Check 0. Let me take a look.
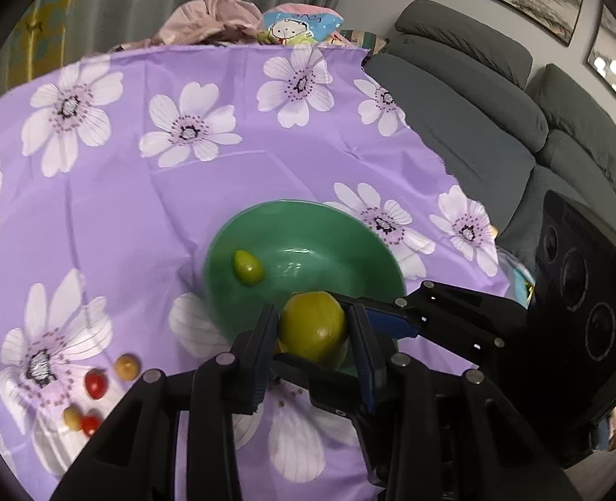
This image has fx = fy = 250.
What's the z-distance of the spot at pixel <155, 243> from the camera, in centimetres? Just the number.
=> 28.2
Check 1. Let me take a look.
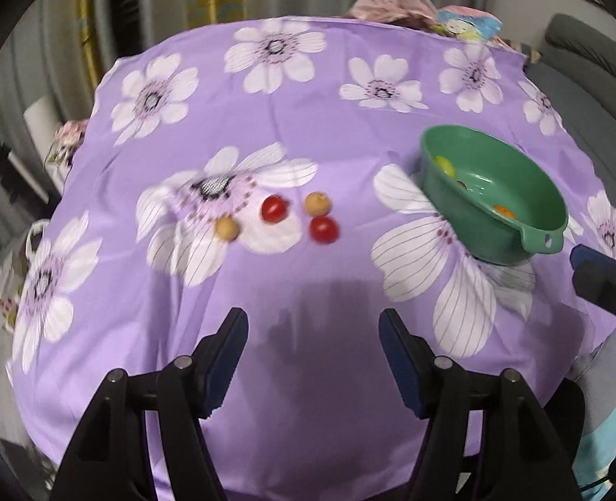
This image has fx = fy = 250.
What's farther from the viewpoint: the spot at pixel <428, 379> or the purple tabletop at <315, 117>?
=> purple tabletop at <315, 117>
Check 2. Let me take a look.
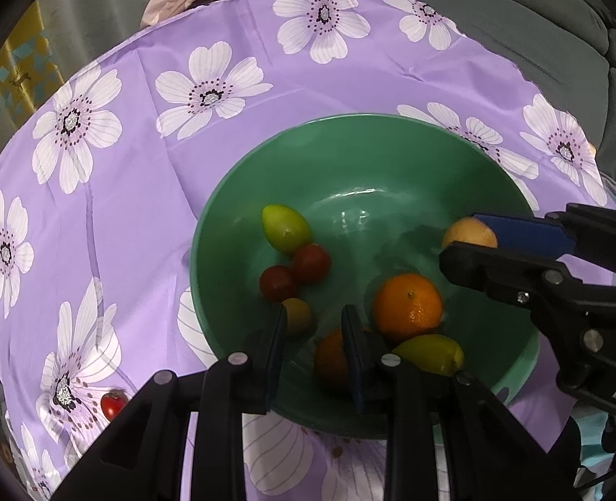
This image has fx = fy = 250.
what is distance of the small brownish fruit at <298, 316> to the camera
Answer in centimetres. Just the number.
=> 15.8
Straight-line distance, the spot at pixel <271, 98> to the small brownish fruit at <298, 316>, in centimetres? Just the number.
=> 36.4
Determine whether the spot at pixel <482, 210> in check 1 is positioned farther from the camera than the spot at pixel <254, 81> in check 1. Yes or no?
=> no
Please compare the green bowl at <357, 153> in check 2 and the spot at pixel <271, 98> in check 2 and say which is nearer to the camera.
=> green bowl at <357, 153> in check 2
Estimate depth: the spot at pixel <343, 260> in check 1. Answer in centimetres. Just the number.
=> 23.3
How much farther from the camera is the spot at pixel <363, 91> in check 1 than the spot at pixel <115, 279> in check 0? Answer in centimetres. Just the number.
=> 29.6
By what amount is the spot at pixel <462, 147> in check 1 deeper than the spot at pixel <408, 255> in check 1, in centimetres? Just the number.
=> 6.3
